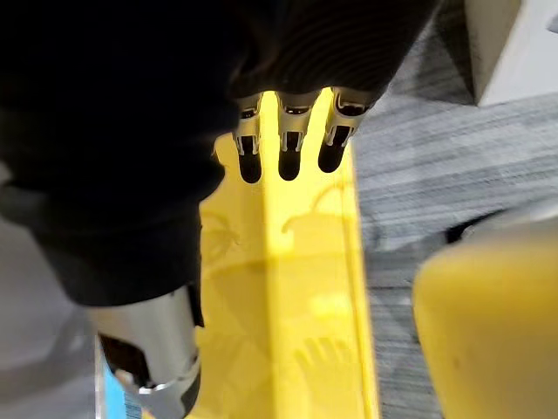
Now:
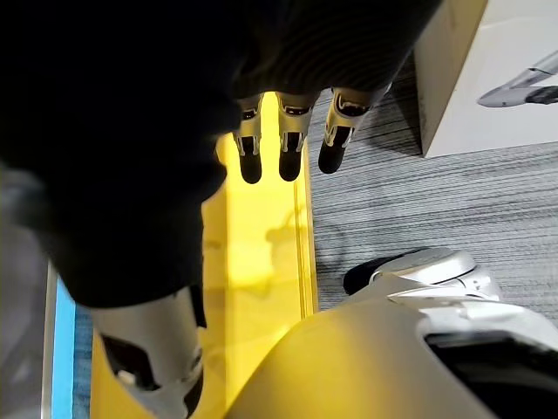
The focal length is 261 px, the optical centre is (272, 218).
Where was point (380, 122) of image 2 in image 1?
[426, 70]
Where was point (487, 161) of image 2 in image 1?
[553, 107]
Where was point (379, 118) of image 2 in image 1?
[425, 65]
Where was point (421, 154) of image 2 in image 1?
[474, 103]
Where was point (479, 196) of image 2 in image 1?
[544, 147]
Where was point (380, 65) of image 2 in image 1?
on the gripper
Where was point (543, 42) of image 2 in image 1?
out of view
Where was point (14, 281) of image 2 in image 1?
hidden
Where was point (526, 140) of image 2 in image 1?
out of view
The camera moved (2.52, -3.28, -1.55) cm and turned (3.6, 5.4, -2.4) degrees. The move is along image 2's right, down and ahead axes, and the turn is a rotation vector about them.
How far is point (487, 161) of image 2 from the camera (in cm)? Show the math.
Same point in image 1: (553, 107)
Lens distortion: too large to triangulate
Depth ≈ 48.8 cm
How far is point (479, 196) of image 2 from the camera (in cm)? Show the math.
Same point in image 1: (544, 147)
Lens distortion: too large to triangulate
Depth ≈ 48.9 cm
